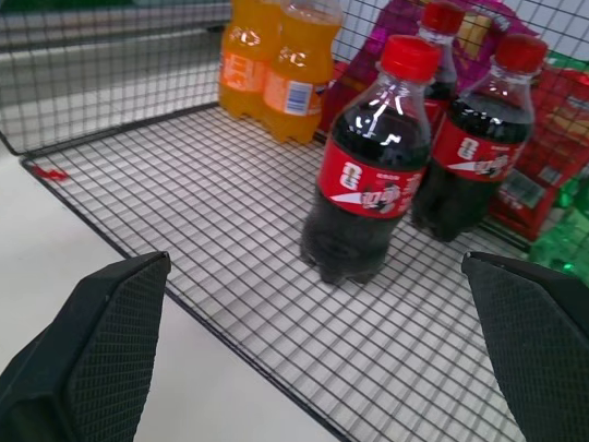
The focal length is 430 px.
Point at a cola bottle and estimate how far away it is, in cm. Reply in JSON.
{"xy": [373, 175], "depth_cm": 23.9}
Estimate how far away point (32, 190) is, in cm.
31.1
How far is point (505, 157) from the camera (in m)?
0.301
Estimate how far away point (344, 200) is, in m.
0.253
